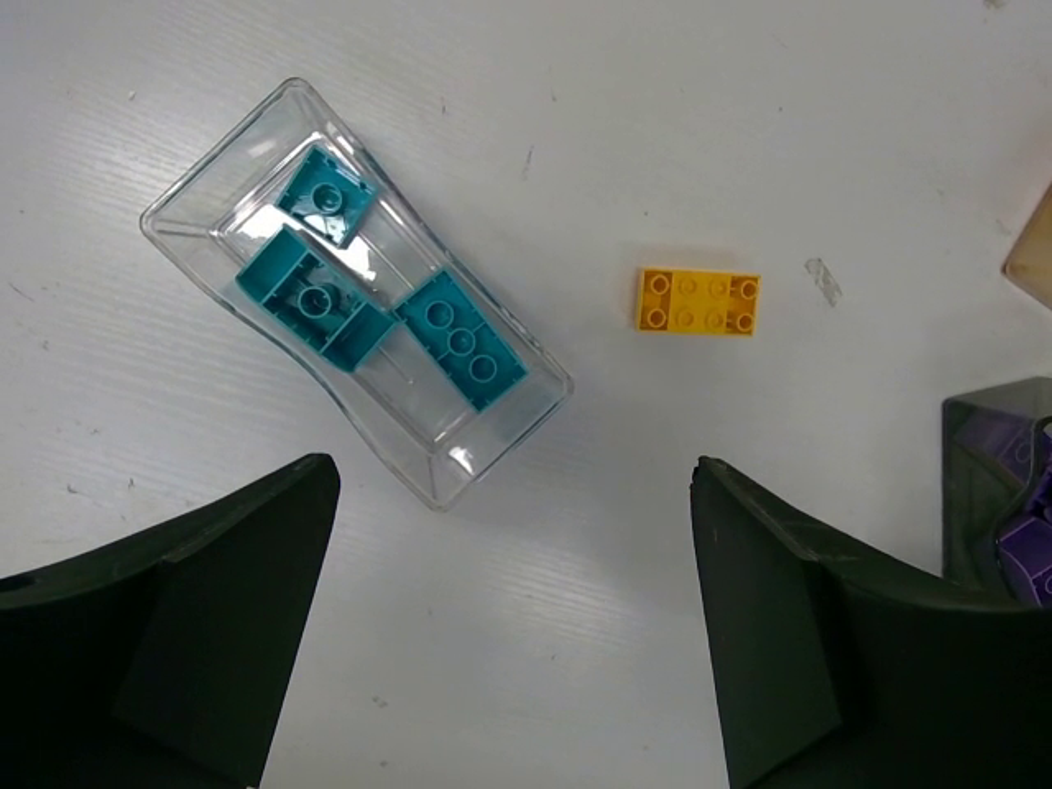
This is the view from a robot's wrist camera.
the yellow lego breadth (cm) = 3.0
